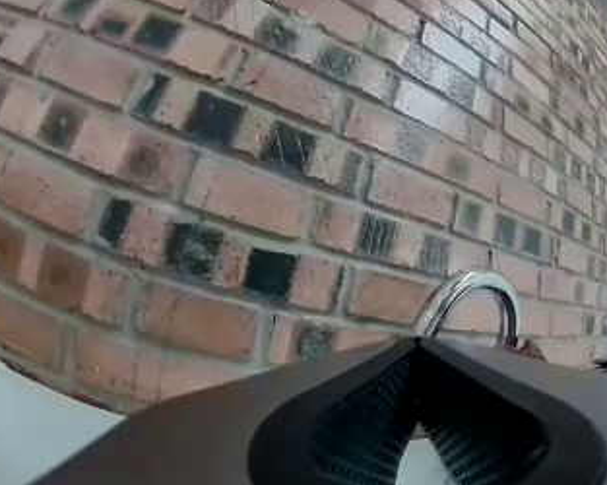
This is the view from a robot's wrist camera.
Let me know the depth of the curved chrome faucet at (x=472, y=282).
Answer: The camera is 23.1 centimetres from the curved chrome faucet at (x=472, y=282).
Find the depth of the spot at (x=534, y=332).
Answer: Maybe 36.3 centimetres.
Say how far the curved chrome faucet at (x=472, y=282) is from the spot at (x=534, y=332).
Answer: It comes to 27.2 centimetres.
Say which is nearer to the lens: the spot at (x=262, y=222) or the spot at (x=592, y=278).
Answer: The closer one is the spot at (x=262, y=222).
What is the distance between the camera and the spot at (x=495, y=148)?
Answer: I'd say 35.0 centimetres.
Camera distance of the spot at (x=576, y=361)?
Answer: About 39.0 centimetres.
I'd like the distance from the camera to the spot at (x=365, y=396).
Answer: Roughly 8.2 centimetres.
